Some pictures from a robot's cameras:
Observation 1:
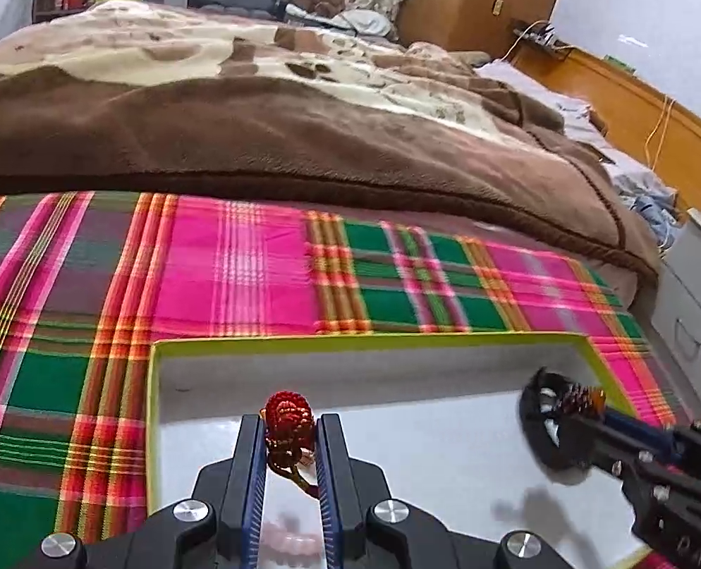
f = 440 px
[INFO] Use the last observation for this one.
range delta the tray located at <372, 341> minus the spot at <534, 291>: -15.0 cm
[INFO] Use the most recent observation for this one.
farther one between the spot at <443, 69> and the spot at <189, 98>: the spot at <443, 69>
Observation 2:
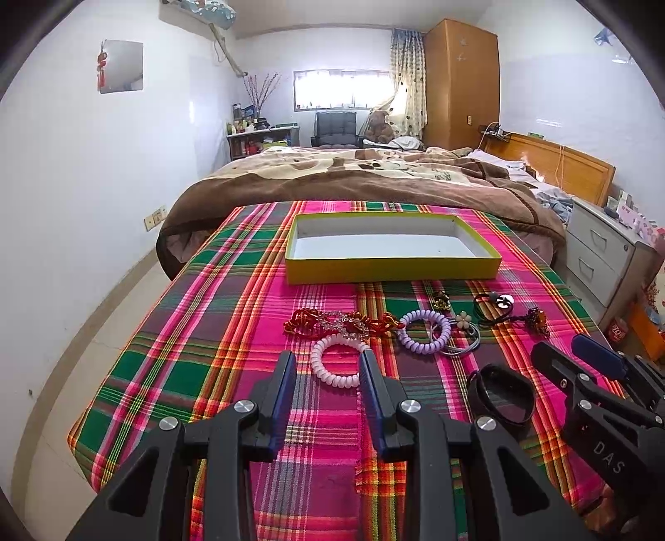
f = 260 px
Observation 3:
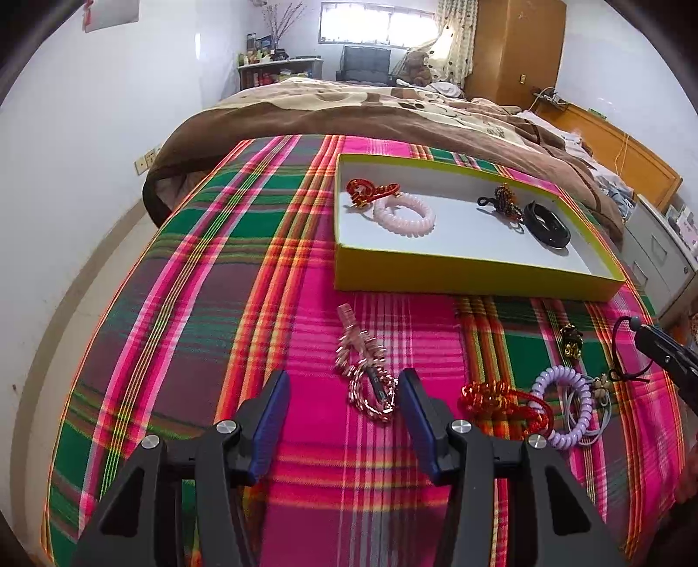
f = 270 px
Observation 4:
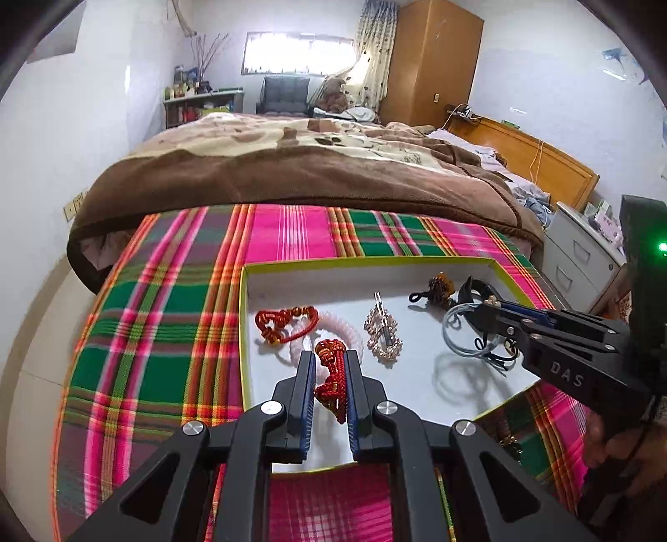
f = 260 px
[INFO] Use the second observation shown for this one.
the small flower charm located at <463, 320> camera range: 22.4 cm
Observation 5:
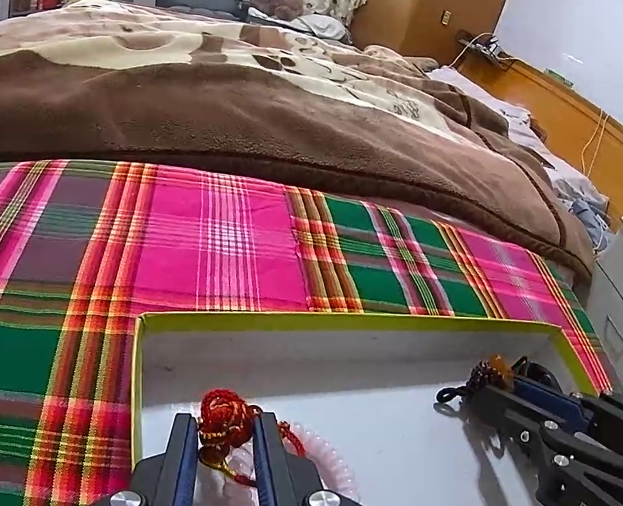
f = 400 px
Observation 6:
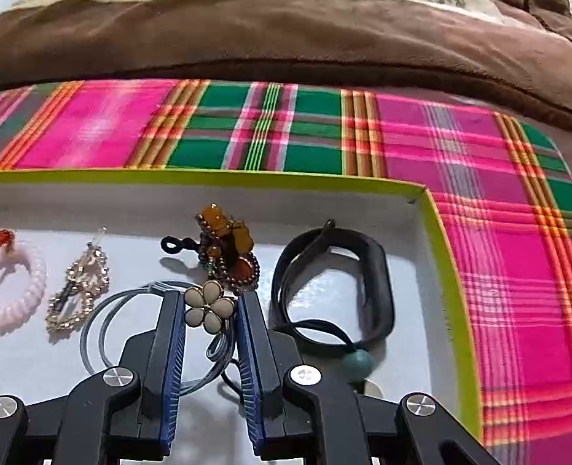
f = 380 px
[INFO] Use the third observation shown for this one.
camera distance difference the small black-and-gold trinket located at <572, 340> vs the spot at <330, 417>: 2.2 cm
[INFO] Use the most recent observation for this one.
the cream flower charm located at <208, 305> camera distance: 11.6 cm
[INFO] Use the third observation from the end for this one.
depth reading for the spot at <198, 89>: 164.9 cm
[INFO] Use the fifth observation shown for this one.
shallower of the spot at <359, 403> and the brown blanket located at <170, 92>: the spot at <359, 403>
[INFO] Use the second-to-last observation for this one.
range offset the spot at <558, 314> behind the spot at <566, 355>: 9.7 cm
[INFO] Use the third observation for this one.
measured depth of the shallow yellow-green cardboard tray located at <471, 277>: 15.0 cm
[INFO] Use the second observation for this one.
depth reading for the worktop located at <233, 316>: 25.3 cm
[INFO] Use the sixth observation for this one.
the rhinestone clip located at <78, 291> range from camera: 16.8 cm
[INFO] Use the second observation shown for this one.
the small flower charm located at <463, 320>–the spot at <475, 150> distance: 229.2 cm
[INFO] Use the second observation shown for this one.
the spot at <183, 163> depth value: 160.7 cm
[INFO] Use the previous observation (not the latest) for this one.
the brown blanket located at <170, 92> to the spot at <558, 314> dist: 59.3 cm
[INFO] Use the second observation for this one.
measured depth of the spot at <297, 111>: 246.8 cm
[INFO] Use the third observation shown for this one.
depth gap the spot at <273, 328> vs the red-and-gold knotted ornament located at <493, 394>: 2.9 cm
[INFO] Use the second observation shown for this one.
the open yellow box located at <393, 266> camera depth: 28.2 cm
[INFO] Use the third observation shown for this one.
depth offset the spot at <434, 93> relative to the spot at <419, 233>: 86.1 cm
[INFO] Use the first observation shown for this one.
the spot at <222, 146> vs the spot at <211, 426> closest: the spot at <211, 426>
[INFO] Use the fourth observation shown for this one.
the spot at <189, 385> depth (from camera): 14.6 cm
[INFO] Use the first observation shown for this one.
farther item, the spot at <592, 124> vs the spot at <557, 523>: the spot at <592, 124>
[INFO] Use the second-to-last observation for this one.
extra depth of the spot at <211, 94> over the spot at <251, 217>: 33.8 cm
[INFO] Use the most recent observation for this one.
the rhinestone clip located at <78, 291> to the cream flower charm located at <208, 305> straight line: 9.5 cm
